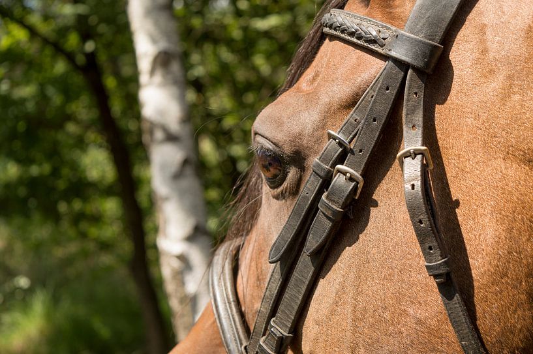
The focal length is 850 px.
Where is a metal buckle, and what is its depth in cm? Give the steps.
Location: (413, 154)
Edges: (396, 155), (430, 156)
Size in pixels = sqrt((430 - 396)^2 + (156 - 155)^2) = 34 px
True size ≈ 2.5 cm
Depth = focal length * true size / size in pixels = 850 * 2.5 / 34 = 62.5 cm
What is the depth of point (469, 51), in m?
0.615
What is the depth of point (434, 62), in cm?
62.0
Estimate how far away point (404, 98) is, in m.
0.625
